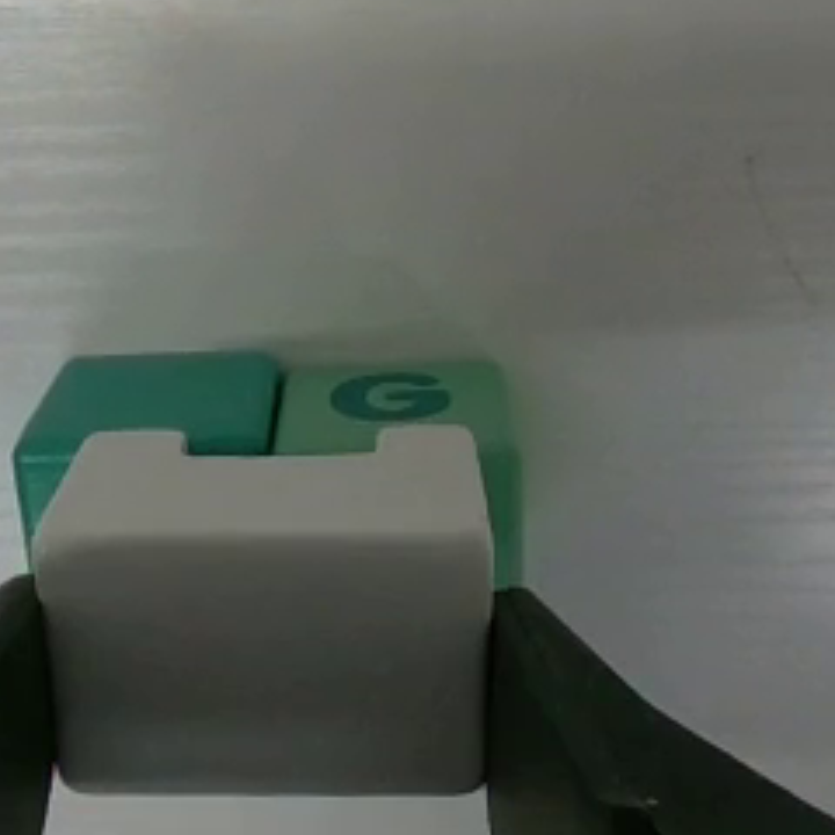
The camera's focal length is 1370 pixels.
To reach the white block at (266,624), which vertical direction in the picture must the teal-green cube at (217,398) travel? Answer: down
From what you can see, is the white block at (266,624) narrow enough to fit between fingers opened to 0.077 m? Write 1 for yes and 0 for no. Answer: 1
